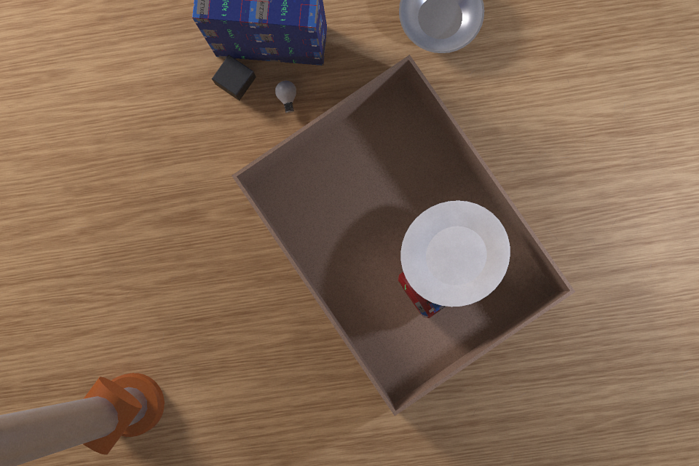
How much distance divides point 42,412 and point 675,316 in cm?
92.8

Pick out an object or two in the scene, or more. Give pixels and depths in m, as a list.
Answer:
- bulb (286, 95): 1.633 m
- box (264, 29): 1.474 m

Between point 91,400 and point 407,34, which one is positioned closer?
point 91,400

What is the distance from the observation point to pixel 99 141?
1664 millimetres

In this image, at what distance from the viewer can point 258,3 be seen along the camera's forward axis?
4.744ft

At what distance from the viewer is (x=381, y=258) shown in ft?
5.377

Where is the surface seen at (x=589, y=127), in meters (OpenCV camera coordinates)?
(0.358, -0.158, 1.649)

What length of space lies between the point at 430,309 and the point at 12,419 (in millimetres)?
665

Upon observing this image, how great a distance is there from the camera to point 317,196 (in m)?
1.648

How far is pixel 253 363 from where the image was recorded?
1.635 metres

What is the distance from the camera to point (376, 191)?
1646 mm

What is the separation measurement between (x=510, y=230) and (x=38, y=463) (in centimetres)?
77.8

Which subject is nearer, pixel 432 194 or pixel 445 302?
pixel 445 302

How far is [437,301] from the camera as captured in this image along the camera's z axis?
1.530 meters

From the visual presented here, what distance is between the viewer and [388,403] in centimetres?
150.8

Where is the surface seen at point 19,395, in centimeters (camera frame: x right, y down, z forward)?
(-49.0, 24.0, 163.9)

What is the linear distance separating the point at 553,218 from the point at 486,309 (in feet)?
0.552

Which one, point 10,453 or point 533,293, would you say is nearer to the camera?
point 10,453
